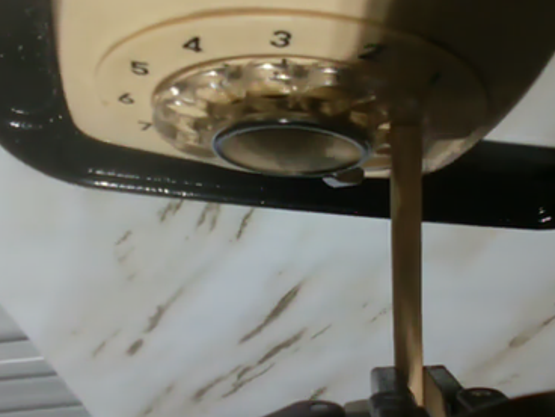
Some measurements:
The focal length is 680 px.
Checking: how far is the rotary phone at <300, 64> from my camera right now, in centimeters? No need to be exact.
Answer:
16
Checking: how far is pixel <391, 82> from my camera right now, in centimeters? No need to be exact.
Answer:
17
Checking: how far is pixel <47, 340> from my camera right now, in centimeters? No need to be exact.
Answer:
42
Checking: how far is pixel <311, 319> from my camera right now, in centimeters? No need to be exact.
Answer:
41
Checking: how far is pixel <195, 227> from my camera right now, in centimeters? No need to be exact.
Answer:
35
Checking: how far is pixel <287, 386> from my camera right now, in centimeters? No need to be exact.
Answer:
47
